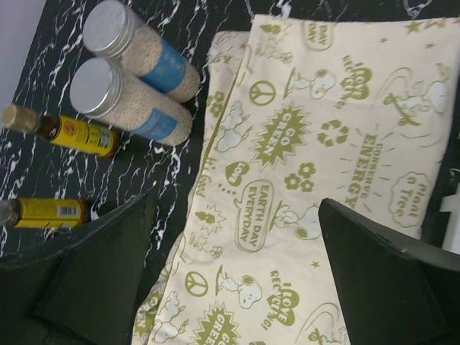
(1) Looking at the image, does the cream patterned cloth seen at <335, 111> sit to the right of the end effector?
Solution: yes
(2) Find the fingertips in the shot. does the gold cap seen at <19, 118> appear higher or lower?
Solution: higher
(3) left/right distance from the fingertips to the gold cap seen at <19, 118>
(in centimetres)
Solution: left 24.1
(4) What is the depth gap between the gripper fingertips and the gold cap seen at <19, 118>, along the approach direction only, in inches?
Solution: 6.8
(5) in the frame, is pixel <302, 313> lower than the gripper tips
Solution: yes
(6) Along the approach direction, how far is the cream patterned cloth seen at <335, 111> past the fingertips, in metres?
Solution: 0.164
